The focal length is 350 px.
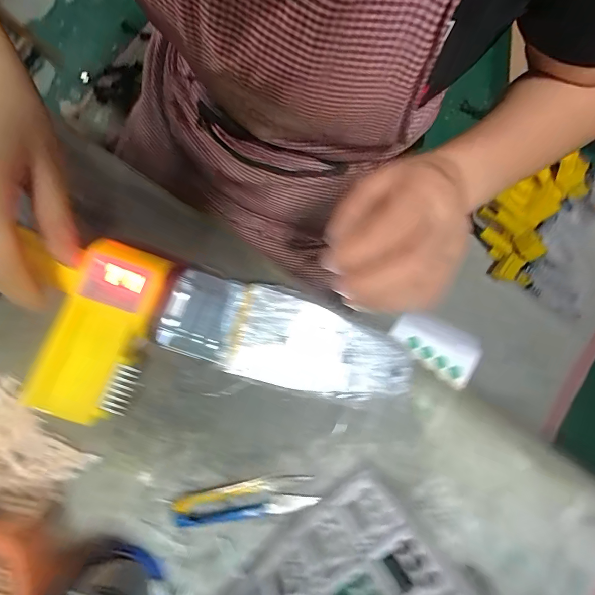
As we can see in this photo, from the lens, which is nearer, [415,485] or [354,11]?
[354,11]

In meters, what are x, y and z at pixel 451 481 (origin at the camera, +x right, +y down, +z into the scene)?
(0.114, 0.136, 0.259)

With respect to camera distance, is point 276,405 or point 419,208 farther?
point 276,405

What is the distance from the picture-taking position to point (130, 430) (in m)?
0.26

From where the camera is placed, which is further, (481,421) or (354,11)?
(481,421)

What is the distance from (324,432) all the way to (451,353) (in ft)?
0.40

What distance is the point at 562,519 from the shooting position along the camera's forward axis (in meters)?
0.26

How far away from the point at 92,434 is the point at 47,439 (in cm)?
3.3

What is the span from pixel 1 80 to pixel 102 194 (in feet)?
0.43

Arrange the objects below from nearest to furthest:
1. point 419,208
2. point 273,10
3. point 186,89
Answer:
1. point 419,208
2. point 273,10
3. point 186,89

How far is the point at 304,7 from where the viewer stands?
0.639 feet

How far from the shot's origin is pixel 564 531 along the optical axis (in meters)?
0.25

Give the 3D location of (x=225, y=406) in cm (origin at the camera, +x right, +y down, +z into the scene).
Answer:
(-5.4, 8.2, 26.3)

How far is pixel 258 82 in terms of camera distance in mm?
244

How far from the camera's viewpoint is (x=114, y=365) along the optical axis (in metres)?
0.22

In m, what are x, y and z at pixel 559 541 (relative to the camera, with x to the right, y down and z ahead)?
(0.189, 0.176, 0.252)

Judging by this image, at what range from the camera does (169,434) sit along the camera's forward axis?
25.9 cm

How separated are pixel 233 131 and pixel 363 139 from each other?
0.17 m

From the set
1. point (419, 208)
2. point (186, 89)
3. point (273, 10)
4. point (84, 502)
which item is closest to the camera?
point (419, 208)

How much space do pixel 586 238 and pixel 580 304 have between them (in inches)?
8.77

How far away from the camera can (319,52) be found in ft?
0.70

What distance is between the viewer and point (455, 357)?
0.28m

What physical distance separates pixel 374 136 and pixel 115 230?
23.3 cm
